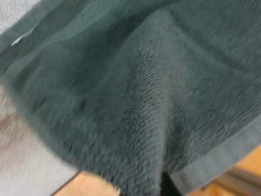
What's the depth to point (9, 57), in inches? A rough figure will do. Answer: 9 inches.
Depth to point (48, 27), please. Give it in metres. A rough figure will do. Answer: 0.25 metres.
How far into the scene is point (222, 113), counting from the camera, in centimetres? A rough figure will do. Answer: 21 centimetres.
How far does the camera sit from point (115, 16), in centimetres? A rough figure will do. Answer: 27 centimetres.
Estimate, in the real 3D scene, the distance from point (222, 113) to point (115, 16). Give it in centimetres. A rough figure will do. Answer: 15 centimetres.
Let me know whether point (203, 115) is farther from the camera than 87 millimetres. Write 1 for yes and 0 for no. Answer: 1
